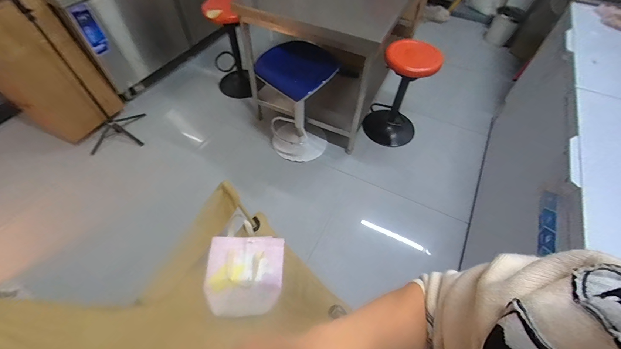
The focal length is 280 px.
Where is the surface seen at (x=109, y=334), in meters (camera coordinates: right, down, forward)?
(-0.532, 0.422, 0.729)

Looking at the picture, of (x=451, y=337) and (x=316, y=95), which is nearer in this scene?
(x=451, y=337)

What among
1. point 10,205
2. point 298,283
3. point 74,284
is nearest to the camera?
point 298,283

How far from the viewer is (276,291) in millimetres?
954

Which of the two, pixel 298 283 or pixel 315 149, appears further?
pixel 315 149

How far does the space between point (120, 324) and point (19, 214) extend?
1.290 meters

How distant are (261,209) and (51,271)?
1.022 metres

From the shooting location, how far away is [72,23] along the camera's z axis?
147.1 centimetres

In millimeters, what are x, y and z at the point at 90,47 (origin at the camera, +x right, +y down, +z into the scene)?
(-1232, -712, 1546)

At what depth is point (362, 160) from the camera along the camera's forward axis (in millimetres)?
1837

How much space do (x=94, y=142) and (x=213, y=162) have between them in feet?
2.439

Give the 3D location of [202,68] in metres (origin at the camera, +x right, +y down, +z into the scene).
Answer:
(-0.788, -0.767, 2.002)

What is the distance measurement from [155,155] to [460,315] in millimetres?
1856

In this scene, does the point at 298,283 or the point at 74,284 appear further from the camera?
the point at 74,284

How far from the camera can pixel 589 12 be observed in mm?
1861

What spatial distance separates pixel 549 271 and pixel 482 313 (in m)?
0.064

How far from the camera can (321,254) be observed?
164.8cm

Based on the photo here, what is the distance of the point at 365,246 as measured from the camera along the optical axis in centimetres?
167.7

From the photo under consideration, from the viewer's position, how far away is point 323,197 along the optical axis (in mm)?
1754

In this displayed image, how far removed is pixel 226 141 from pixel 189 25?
3.112ft

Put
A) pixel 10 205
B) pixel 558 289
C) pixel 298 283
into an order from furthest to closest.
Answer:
pixel 10 205 > pixel 298 283 > pixel 558 289

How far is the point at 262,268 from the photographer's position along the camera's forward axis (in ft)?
3.192

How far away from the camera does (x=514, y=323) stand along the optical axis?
210 mm
